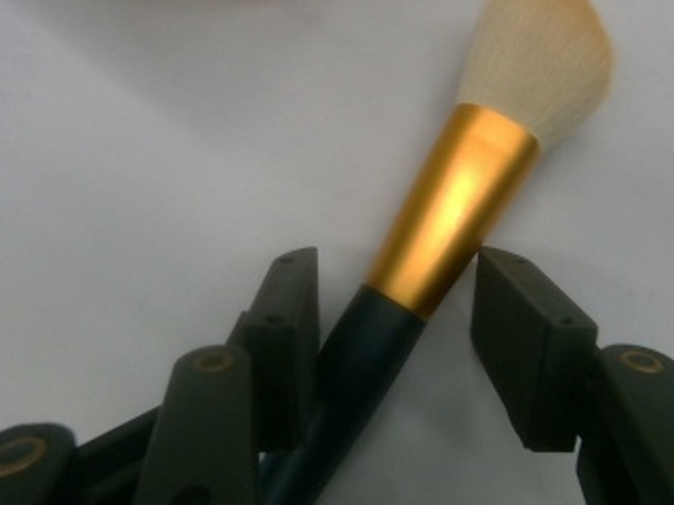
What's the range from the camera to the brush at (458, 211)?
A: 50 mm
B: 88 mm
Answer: B
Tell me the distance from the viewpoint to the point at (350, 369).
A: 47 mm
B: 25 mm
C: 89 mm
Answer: C
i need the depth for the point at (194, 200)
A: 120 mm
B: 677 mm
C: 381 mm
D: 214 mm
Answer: A
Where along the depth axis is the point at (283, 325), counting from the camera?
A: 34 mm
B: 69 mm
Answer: B
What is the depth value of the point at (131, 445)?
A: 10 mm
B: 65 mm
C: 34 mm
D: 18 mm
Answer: B
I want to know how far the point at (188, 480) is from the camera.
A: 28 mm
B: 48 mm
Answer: B
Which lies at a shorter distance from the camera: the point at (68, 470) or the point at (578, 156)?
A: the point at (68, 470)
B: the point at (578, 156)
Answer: A
